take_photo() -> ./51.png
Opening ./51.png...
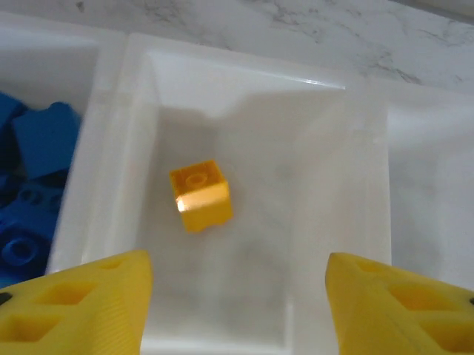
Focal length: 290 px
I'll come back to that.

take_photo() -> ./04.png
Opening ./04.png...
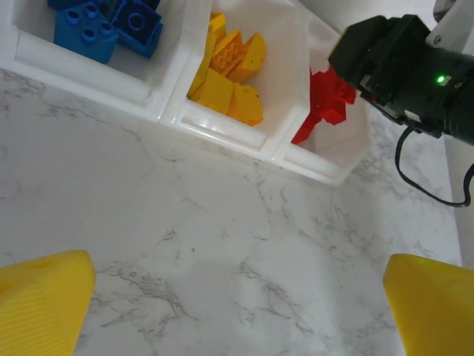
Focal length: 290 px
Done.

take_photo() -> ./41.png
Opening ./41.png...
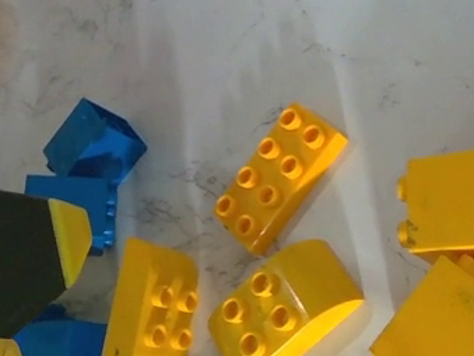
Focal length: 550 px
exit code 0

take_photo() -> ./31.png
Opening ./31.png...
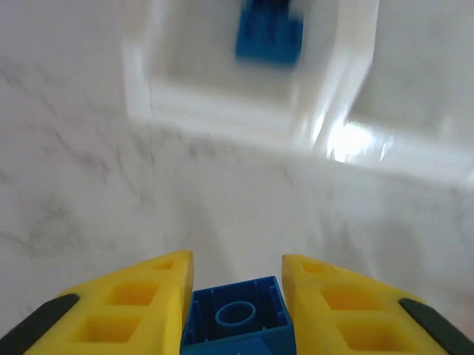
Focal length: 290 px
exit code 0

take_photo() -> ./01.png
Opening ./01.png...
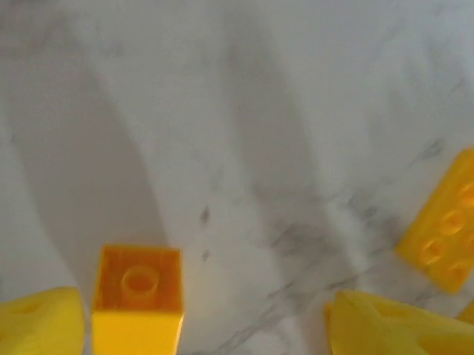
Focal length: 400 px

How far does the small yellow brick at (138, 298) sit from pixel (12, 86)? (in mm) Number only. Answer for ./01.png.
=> 101
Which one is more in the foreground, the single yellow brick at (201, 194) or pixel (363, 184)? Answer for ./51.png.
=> pixel (363, 184)
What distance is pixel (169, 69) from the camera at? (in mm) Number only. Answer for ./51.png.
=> 145
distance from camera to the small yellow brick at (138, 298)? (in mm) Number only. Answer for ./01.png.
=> 138
